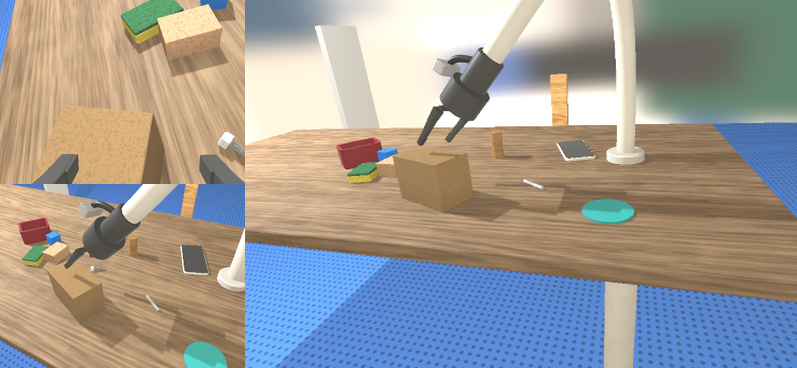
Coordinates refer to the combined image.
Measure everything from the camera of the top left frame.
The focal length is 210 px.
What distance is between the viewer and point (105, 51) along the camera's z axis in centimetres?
34.3

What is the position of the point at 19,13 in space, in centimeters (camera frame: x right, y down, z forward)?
(-22.4, -17.1, 47.4)

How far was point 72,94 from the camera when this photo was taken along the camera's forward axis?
313 millimetres

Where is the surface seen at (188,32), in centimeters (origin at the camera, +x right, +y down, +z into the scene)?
(8.7, -7.7, 27.1)

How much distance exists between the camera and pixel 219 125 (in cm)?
23.4

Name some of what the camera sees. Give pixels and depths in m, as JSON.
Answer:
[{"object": "bolt", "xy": [231, 144], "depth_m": 0.210}, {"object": "box", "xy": [103, 180], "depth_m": 0.142}, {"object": "sponge", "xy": [147, 15], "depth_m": 0.326}]

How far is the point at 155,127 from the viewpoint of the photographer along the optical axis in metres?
0.171

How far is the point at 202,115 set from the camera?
24.5 cm

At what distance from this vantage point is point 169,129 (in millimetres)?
247

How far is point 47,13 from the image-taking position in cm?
44.4

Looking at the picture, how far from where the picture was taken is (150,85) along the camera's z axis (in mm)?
286
